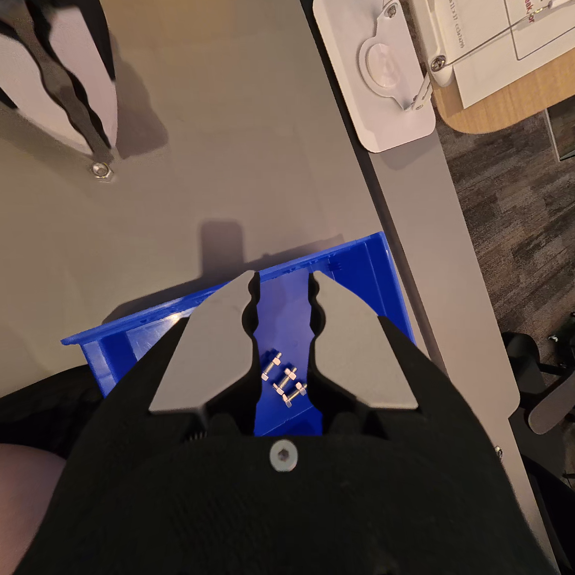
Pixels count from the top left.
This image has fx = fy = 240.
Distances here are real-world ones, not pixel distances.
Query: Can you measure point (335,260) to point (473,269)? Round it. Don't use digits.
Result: thirty centimetres
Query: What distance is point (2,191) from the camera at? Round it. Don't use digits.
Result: twenty-three centimetres
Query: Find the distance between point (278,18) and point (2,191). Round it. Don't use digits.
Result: thirty-eight centimetres
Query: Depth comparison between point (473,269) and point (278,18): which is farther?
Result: point (473,269)
